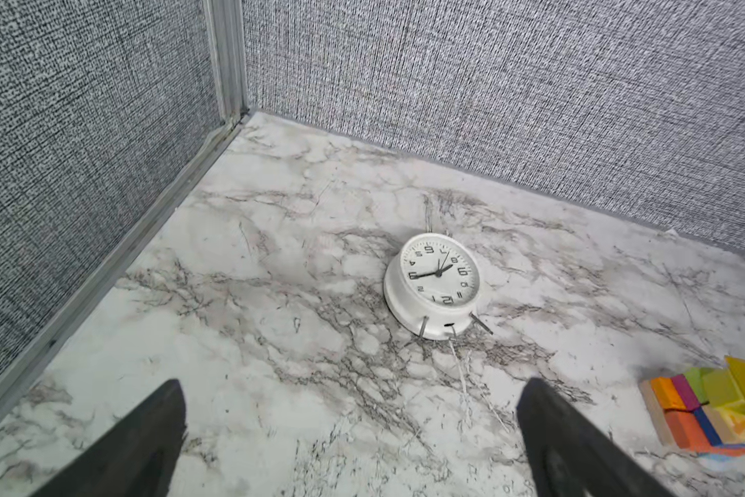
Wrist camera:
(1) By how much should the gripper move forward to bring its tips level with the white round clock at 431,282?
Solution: 9.9in
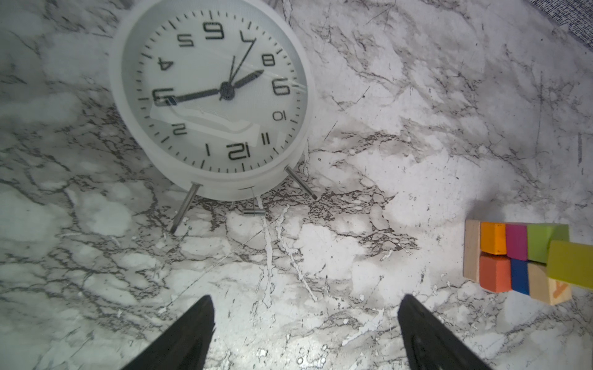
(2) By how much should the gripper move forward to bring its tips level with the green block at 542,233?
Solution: 3.2in
